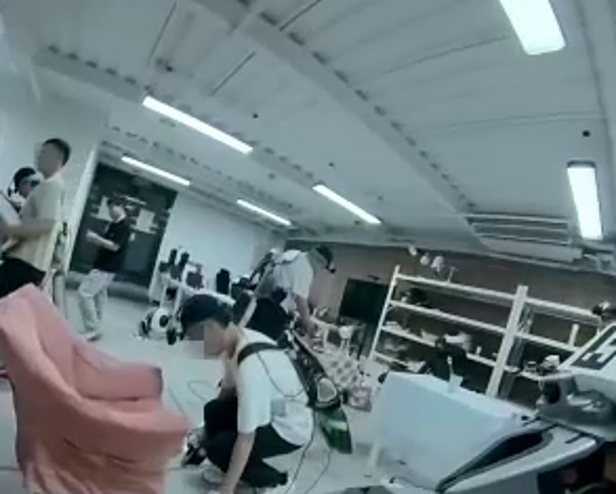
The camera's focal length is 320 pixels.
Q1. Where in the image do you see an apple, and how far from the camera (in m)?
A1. Not visible

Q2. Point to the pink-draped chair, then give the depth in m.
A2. (93, 419), 0.79 metres

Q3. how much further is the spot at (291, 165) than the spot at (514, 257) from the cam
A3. ~0.80 metres

